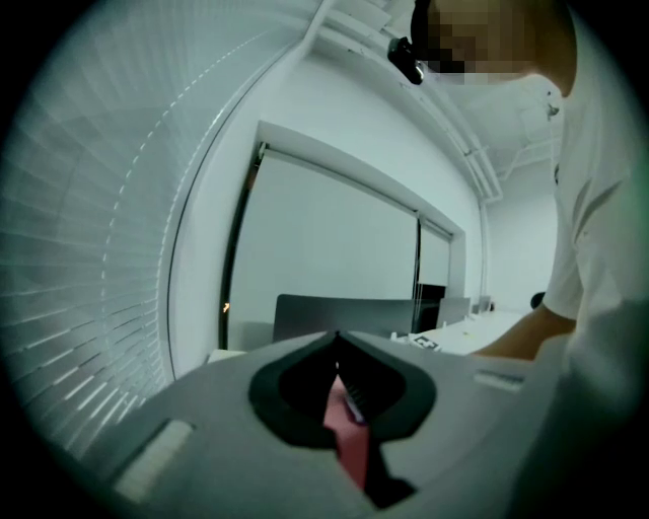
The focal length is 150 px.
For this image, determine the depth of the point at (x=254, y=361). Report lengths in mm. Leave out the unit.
64

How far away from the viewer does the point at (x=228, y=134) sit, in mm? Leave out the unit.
307

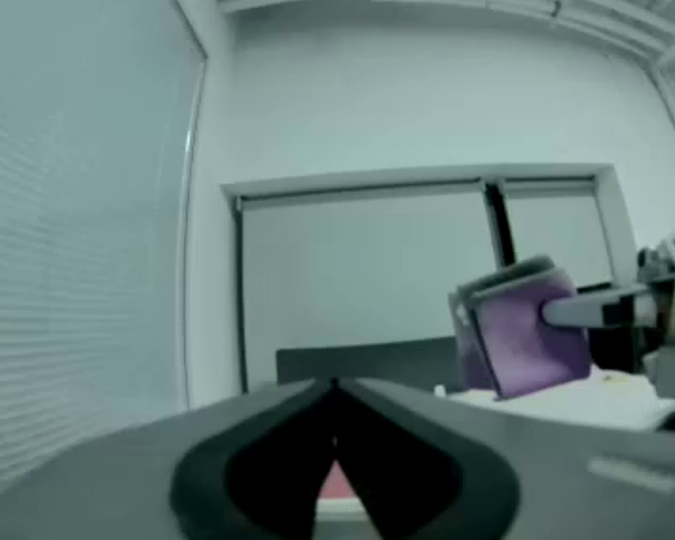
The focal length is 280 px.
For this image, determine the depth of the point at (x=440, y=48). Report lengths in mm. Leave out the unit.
1392

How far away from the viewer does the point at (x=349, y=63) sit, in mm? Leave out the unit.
1381

